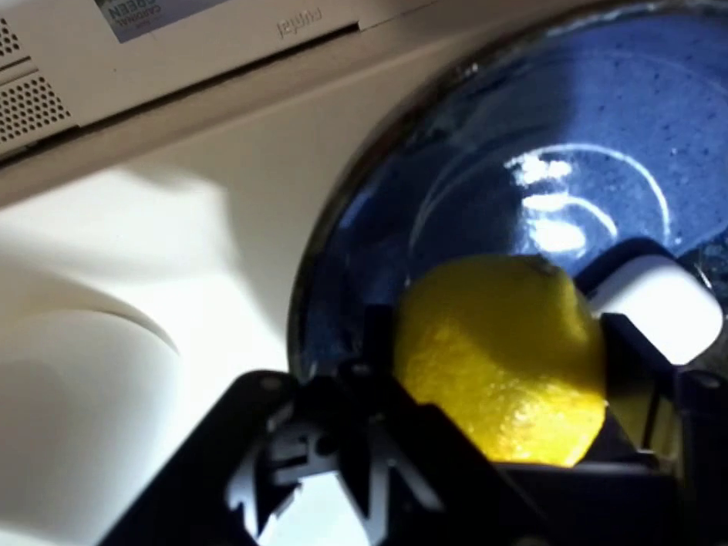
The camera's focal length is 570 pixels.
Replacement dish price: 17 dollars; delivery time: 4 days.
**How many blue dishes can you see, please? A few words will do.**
One blue dish

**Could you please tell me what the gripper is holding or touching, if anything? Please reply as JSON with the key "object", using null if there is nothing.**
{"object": "lemon"}

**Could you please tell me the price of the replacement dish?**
The replacement dish costs 17 dollars.

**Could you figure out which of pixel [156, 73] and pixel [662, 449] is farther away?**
pixel [156, 73]

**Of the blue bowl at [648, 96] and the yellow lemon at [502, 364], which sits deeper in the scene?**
the blue bowl

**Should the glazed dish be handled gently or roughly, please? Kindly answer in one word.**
Gently

